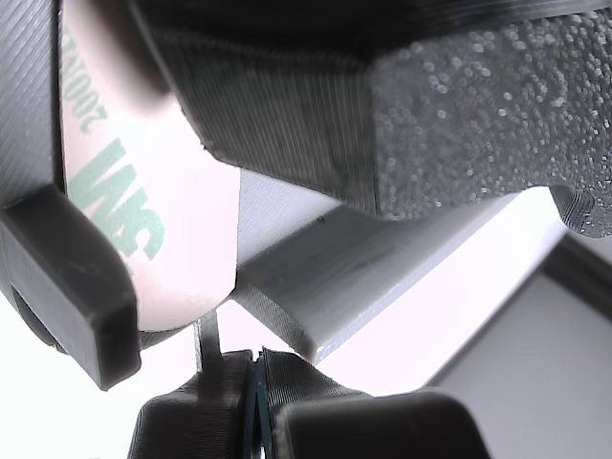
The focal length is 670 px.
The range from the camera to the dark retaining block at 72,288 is 6.2 centimeters.
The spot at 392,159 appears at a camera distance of 6.1 centimeters.
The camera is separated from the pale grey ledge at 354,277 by 12.7 centimeters.
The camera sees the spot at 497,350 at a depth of 88.8 centimeters.
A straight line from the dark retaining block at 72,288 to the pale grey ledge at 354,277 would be 7.3 centimeters long.
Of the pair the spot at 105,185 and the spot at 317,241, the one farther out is the spot at 317,241.
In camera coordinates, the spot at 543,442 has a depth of 81.6 centimeters.
